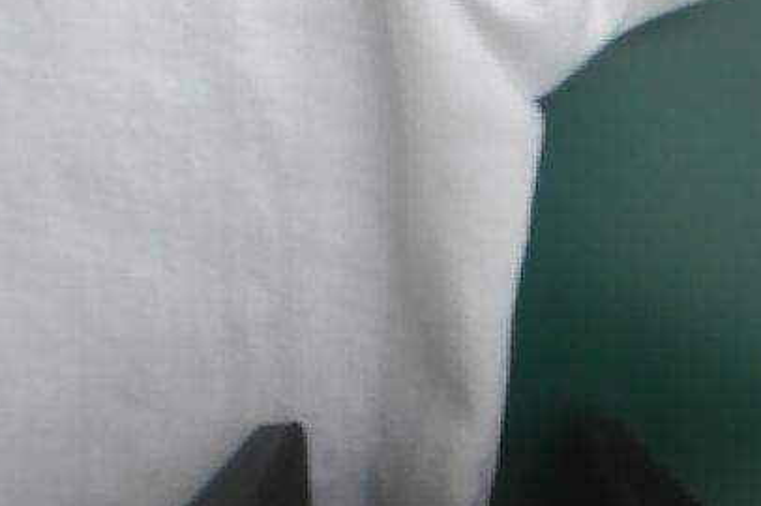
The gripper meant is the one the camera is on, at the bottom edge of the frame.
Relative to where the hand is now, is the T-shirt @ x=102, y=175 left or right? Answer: Left.
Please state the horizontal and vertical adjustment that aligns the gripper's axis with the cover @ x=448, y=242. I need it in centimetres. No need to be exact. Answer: Right 0 cm and up 3 cm.
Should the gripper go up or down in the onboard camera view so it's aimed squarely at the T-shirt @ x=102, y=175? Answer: Up.
